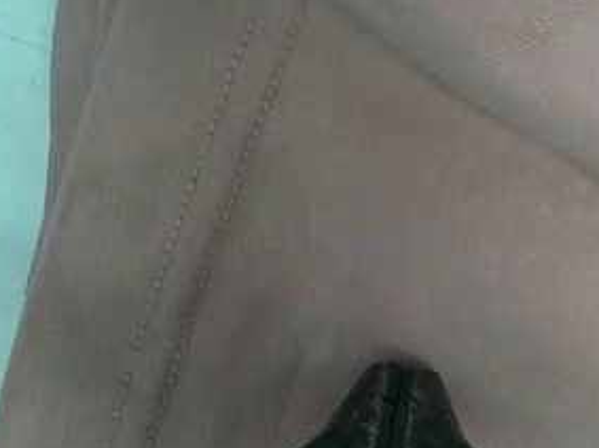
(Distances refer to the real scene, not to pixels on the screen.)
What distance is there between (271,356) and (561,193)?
0.187ft

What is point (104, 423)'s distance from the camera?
0.153 m

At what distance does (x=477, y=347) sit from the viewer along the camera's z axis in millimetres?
139

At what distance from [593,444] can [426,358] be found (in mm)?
34

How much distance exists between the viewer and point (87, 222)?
0.476 ft

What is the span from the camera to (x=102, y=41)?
139mm

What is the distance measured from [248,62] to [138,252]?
0.121 feet

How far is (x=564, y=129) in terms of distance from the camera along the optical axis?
0.396 ft

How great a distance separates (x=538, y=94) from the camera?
0.387ft

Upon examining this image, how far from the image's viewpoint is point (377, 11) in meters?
0.122

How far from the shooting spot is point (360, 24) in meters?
0.131

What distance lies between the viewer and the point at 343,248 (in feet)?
0.459

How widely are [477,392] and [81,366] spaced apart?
6.9cm

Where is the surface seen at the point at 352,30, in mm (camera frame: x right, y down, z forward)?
(9, -30, 132)

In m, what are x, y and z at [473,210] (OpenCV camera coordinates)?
(0.029, -0.002, 0.135)

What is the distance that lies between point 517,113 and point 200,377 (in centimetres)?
7.1

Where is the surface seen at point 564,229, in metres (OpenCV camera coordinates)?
(0.044, 0.001, 0.133)
